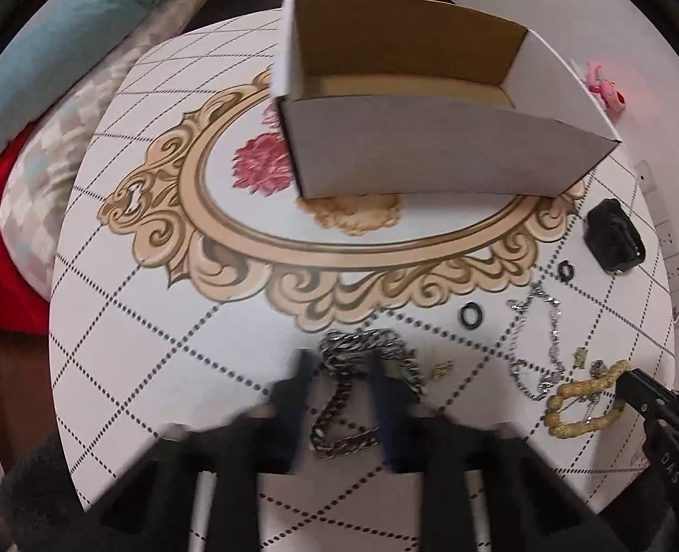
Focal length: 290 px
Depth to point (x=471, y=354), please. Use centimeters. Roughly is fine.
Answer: 13cm
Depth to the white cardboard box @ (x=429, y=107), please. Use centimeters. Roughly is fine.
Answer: 9cm
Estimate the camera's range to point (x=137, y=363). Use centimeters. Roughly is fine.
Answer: 13cm
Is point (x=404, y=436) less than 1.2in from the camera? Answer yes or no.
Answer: no
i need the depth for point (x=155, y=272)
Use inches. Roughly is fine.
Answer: 5in
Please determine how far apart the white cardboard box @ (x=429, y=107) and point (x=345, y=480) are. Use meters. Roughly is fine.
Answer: 0.16m
